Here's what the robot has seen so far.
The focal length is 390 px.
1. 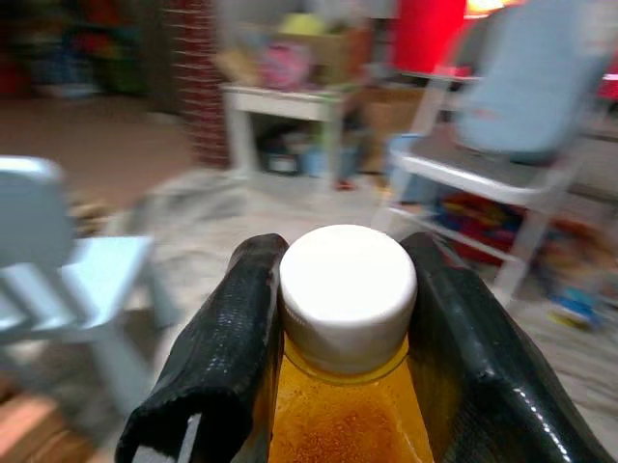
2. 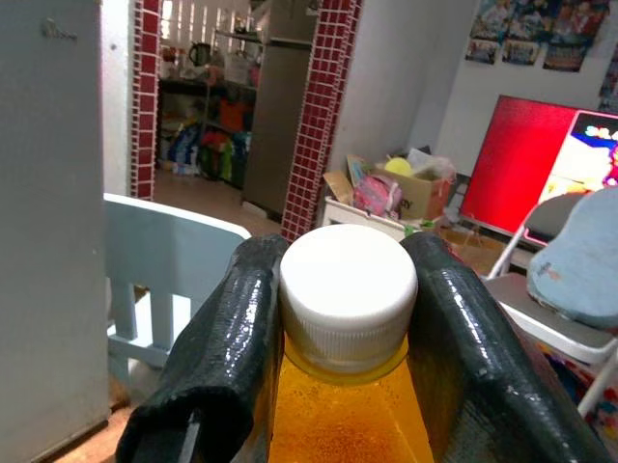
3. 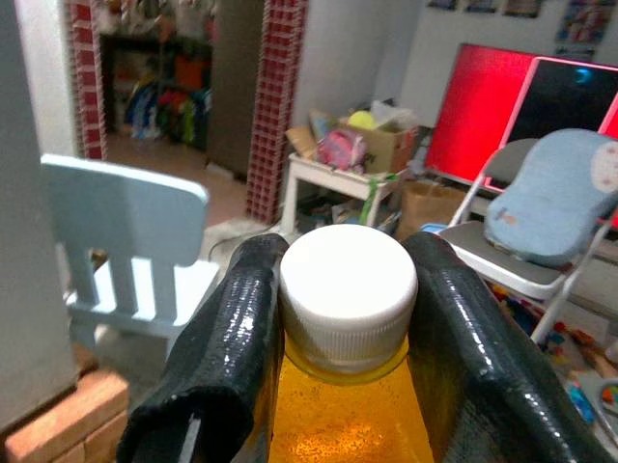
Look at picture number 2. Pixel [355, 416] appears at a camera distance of 8.9 centimetres.
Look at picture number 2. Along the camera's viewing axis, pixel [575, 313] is 113.7 centimetres out.
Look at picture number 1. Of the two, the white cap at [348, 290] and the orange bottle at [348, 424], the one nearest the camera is the white cap.
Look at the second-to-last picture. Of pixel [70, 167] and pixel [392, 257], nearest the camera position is pixel [392, 257].
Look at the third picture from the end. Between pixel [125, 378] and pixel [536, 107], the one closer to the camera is pixel [125, 378].
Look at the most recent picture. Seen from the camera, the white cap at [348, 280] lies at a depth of 7.5 centimetres.
